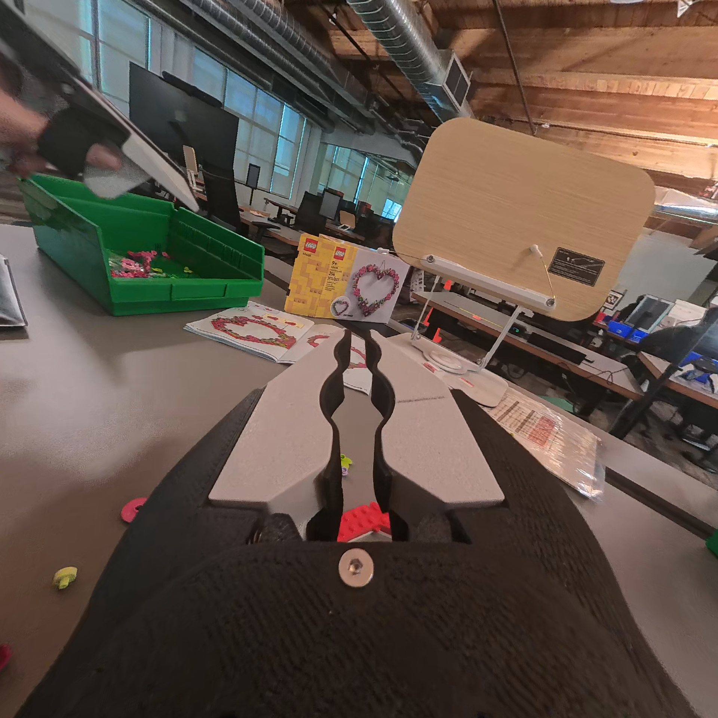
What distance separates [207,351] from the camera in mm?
354

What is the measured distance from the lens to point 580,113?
4284mm

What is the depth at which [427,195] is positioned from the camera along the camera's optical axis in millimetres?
488

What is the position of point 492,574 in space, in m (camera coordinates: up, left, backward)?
(-0.035, -0.022, -0.049)

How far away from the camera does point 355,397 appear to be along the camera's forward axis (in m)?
0.366

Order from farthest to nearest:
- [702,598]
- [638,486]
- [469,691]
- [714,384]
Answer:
[714,384] → [638,486] → [702,598] → [469,691]

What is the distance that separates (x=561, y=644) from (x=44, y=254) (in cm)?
66.8

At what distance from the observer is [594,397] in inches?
57.28

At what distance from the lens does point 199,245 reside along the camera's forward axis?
0.554 meters

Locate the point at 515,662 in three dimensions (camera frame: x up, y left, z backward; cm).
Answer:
(-4.1, -2.1, -4.1)

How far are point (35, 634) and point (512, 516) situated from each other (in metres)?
0.196

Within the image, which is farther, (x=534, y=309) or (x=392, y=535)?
(x=534, y=309)

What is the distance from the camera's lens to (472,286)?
0.485 meters

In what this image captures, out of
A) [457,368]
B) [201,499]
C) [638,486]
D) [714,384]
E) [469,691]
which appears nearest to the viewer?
[469,691]

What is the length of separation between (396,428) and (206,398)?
0.830ft

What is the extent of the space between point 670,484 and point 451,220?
0.495m

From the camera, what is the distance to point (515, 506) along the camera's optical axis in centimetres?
6.3

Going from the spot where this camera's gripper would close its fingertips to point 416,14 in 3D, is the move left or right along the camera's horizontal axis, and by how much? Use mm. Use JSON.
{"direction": "right", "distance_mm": 552}

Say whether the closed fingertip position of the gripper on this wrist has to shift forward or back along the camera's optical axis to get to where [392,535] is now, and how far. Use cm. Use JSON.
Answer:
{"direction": "forward", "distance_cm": 6.1}

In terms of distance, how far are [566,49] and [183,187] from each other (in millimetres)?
5110

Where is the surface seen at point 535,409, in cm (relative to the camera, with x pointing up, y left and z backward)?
(-8.5, -29.6, -50.5)

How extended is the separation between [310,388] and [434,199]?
49.2 centimetres

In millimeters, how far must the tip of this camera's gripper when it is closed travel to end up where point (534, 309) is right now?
425

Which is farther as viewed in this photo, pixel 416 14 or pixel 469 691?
pixel 416 14

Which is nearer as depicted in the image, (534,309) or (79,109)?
(79,109)

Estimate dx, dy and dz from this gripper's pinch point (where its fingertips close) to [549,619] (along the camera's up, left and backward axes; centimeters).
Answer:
(-5.2, -2.8, 10.9)

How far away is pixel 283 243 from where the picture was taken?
4.870 metres
